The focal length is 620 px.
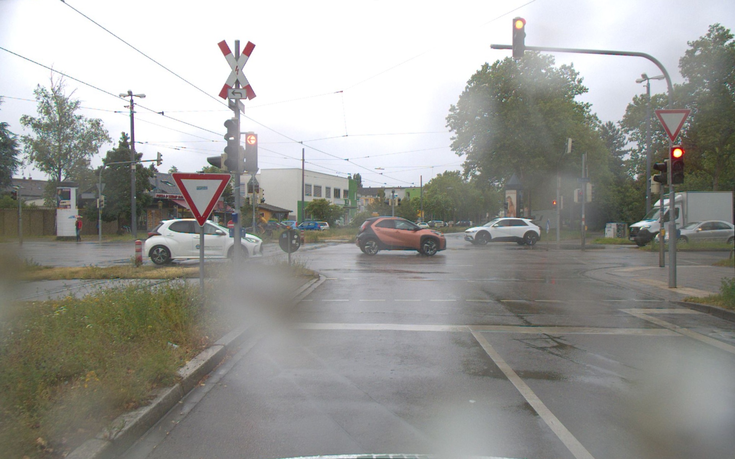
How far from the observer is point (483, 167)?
207 ft

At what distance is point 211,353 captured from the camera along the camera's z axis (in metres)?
6.61

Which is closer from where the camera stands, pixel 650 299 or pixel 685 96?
pixel 650 299

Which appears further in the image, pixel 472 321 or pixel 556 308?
pixel 556 308

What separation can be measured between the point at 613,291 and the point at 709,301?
2399 millimetres

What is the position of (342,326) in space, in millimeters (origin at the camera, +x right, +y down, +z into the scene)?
(-457, 1394, 8936)

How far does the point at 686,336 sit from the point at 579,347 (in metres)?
1.90

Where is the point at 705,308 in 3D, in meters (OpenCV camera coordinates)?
(6.00, 1.42, 11.17)

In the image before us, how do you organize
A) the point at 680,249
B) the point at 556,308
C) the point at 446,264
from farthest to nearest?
1. the point at 680,249
2. the point at 446,264
3. the point at 556,308

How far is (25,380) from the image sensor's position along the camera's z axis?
444 cm

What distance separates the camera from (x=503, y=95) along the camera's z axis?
184 feet

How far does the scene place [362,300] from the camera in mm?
11825

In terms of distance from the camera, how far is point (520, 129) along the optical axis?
178ft

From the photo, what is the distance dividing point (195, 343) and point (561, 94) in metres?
55.3

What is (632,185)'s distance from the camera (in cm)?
1469

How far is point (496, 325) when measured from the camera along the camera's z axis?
29.6 feet

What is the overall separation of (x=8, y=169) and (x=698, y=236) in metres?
73.7

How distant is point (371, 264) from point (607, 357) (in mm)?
18284

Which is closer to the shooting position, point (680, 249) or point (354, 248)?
point (354, 248)

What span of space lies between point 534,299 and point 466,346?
4.99 meters

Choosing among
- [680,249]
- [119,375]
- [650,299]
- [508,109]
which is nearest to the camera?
[119,375]

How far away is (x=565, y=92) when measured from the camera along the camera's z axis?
57.2 metres

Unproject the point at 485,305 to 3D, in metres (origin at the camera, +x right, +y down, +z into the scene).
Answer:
(2.05, 1.38, 11.30)
